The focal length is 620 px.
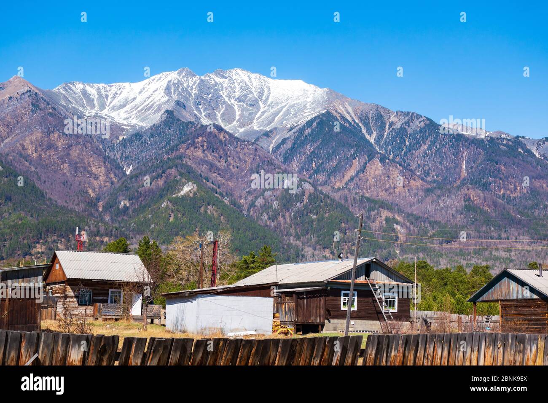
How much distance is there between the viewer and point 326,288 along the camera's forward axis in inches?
1793

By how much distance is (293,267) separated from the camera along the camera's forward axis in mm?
58188

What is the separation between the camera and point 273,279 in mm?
52125

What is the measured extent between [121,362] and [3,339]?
204 cm

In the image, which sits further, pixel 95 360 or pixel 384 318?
pixel 384 318

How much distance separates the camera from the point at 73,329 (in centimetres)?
3284

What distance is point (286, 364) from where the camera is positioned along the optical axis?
39.5ft

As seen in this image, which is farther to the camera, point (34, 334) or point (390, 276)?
point (390, 276)

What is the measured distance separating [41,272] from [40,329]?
321cm

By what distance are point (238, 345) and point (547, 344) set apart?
802cm

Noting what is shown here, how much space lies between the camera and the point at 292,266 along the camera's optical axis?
59.2 metres

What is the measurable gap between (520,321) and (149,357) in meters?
38.4

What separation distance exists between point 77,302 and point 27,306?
20.5 metres

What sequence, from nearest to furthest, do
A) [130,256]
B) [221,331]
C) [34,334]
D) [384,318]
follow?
[34,334], [221,331], [384,318], [130,256]

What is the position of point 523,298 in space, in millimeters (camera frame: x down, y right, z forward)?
(6891, 17683, 43656)

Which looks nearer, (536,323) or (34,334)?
(34,334)

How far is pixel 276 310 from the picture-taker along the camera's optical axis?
4712cm

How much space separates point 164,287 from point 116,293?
737 inches

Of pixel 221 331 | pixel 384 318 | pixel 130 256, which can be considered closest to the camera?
pixel 221 331

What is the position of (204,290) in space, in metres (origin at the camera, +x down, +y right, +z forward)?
(5.99, -4.69, 41.38)

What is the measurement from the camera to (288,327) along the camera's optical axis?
144ft

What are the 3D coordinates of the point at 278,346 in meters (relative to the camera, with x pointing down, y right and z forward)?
(2.84, 0.09, 12.09)

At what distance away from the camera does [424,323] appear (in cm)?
4600
